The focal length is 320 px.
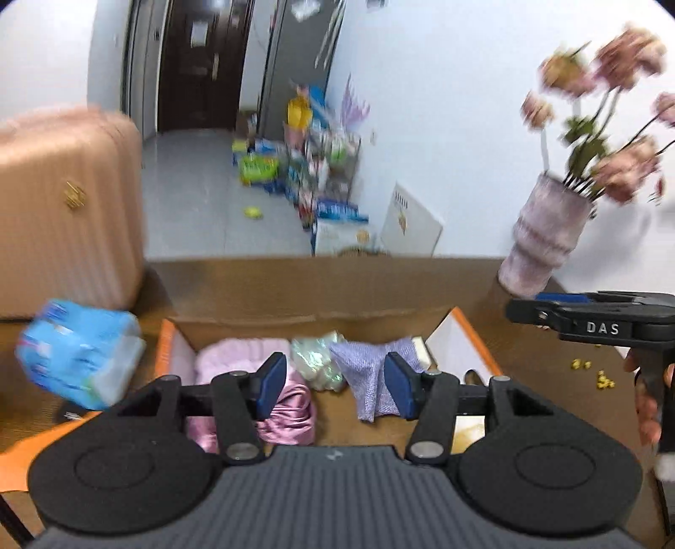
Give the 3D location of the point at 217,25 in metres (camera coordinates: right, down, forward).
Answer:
(-1.570, -3.366, 2.899)

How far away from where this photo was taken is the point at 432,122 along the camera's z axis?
1.164 metres

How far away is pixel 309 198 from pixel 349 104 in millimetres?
741

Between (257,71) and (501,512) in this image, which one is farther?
(257,71)

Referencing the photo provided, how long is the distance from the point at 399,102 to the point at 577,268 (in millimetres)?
1198

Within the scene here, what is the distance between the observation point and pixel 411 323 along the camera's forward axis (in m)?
0.371

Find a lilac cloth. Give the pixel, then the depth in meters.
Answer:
[368,372], 0.286 meters

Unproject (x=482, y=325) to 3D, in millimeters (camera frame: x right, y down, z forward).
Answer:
(238, 71, 471)

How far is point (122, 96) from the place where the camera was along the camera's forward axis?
7.151 feet

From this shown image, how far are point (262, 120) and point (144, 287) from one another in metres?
2.609

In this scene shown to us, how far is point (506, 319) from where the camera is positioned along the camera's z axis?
495 millimetres

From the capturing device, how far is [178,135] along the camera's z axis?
3.564 metres

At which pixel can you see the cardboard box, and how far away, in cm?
[281, 329], 31.7 cm

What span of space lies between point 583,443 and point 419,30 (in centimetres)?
168.4

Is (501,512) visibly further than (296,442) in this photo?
No

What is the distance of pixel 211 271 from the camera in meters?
0.450

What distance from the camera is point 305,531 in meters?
0.038

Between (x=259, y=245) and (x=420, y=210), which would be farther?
(x=259, y=245)

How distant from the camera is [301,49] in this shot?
7.034 feet
